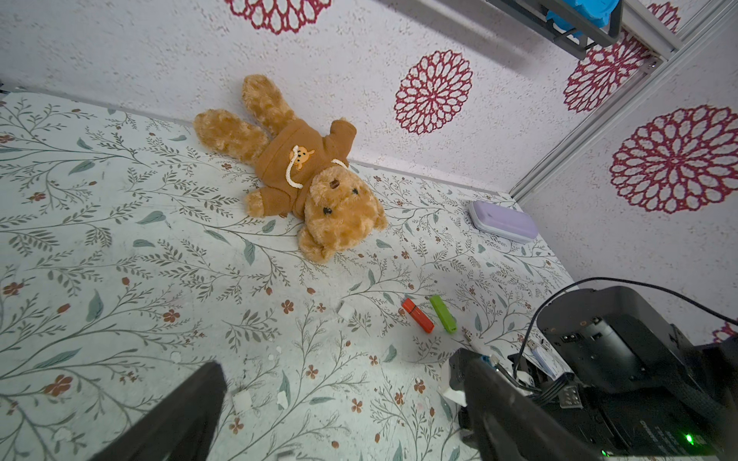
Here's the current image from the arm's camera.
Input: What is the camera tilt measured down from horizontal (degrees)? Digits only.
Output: 43
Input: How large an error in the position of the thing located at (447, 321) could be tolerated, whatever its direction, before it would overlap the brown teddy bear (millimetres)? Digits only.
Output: 130
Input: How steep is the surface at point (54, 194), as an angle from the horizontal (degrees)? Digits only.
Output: 0
